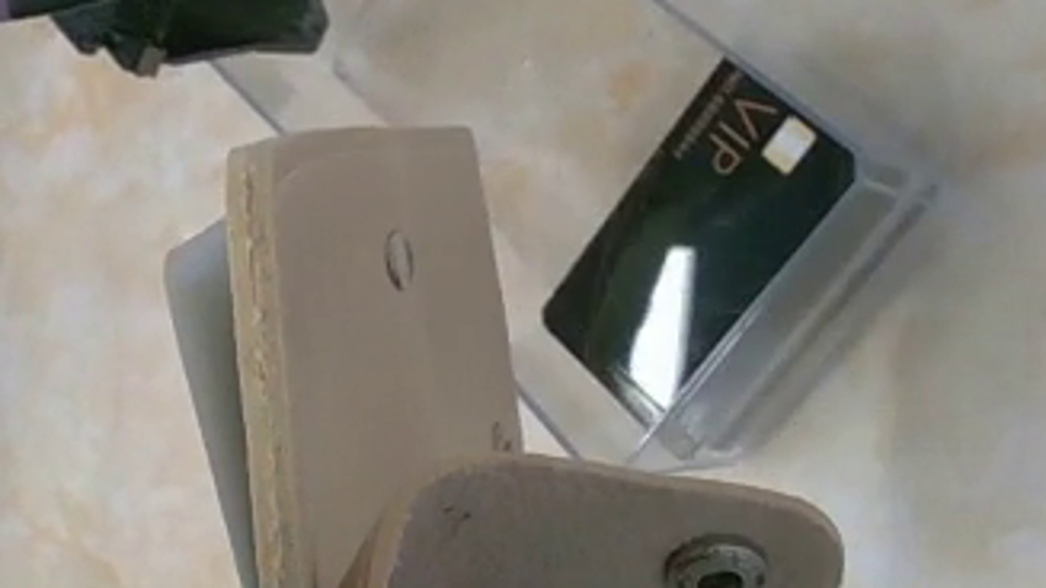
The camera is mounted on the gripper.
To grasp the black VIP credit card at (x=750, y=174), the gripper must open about 4 centimeters.
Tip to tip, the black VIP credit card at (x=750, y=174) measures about 8 centimeters.
